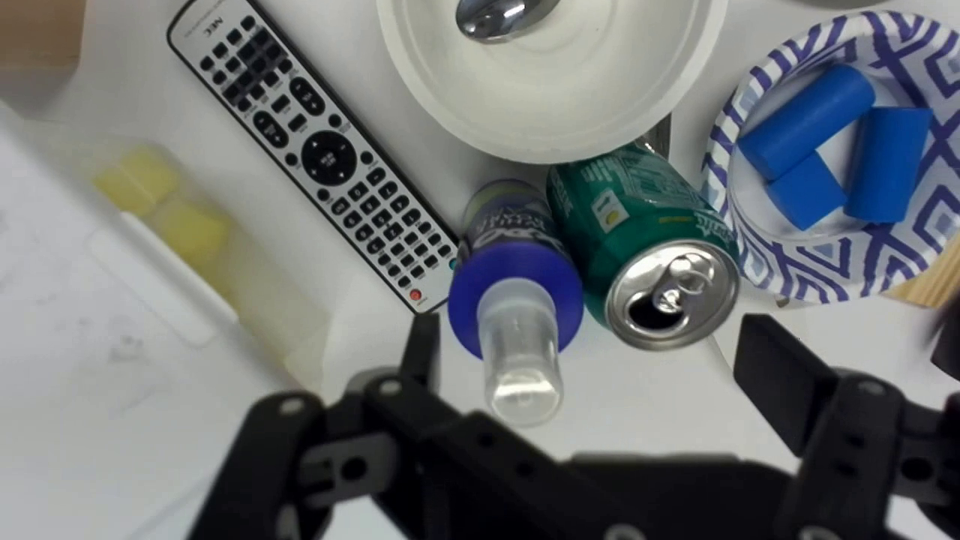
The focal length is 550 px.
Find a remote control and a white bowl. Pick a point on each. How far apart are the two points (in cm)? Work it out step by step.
Remote control: at (228, 42), depth ≈ 27.7 cm
White bowl: at (548, 96), depth ≈ 28.6 cm
Difference across the image ≈ 16.4 cm
Depth difference = 28.6 - 27.7 = 0.9 cm
Straight-line distance = √(difference across the image² + depth difference²) = √(16.4² + 0.9²) = 16.4 cm
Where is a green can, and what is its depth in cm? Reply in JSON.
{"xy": [648, 238], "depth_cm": 20.6}
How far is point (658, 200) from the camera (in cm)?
21.7
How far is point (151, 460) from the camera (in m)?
0.242
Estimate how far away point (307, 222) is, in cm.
32.7
